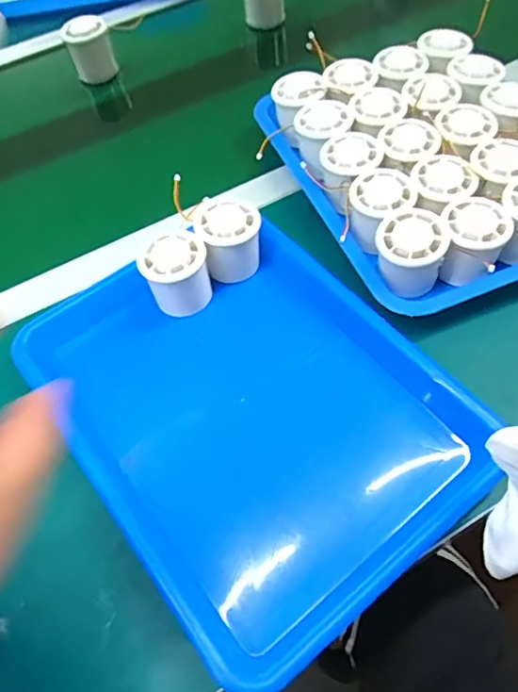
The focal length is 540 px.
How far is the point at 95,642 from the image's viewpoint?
35.7cm

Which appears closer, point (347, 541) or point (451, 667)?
point (347, 541)

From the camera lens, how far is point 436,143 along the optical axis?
498 mm

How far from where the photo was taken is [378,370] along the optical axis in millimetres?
443

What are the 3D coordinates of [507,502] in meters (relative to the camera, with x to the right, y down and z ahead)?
(0.156, 0.098, 0.337)

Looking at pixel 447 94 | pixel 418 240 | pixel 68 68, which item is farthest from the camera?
pixel 68 68

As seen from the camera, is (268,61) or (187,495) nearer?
(187,495)

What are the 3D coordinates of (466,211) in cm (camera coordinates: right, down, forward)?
(17.4, -11.2, 44.9)

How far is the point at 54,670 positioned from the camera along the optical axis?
349mm

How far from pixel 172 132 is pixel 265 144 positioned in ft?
0.64

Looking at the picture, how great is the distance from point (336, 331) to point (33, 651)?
0.32 m

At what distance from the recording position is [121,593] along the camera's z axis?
1.213 ft

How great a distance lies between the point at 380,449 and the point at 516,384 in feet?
0.39

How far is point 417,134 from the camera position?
502 mm

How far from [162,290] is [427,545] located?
28.0cm

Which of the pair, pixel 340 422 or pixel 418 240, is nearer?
pixel 418 240

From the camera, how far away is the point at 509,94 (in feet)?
1.78

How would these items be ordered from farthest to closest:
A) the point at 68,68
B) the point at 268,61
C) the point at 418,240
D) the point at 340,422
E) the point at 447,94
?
1. the point at 268,61
2. the point at 68,68
3. the point at 447,94
4. the point at 340,422
5. the point at 418,240

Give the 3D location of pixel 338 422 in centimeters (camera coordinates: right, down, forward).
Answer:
(7.1, 6.8, 47.7)

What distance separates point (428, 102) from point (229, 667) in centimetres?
52.2

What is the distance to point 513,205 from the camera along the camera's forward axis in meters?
0.45

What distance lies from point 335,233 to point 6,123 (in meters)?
0.63

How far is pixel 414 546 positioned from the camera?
1.170ft
